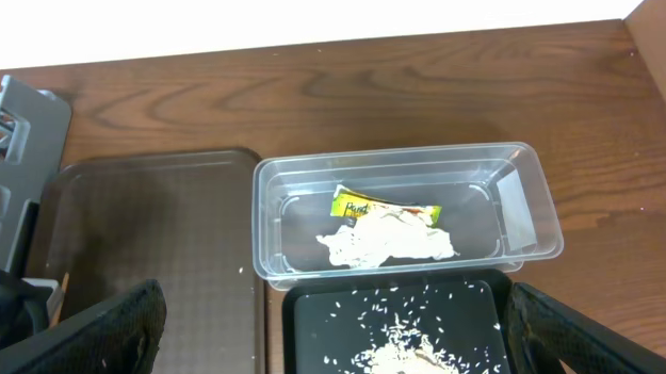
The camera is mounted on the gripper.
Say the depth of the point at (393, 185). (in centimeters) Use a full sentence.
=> The estimated depth of the point at (393, 185) from the camera is 47.1 cm.
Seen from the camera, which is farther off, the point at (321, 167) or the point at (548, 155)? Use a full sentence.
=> Out of the point at (321, 167) and the point at (548, 155), the one further from the camera is the point at (548, 155).
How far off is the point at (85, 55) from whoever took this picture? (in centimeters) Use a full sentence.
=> The camera is separated from the point at (85, 55) by 54.9 cm.
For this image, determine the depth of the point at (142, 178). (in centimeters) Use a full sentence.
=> The distance between the lens and the point at (142, 178) is 48.8 cm.
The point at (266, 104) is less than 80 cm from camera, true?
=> Yes
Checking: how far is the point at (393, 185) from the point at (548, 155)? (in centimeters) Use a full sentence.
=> Going straight from the point at (393, 185) to the point at (548, 155) covers 23.8 cm.
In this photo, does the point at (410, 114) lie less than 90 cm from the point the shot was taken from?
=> Yes
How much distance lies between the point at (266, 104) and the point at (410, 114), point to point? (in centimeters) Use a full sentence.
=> The vector from the point at (266, 104) to the point at (410, 114) has a length of 22.1 cm.
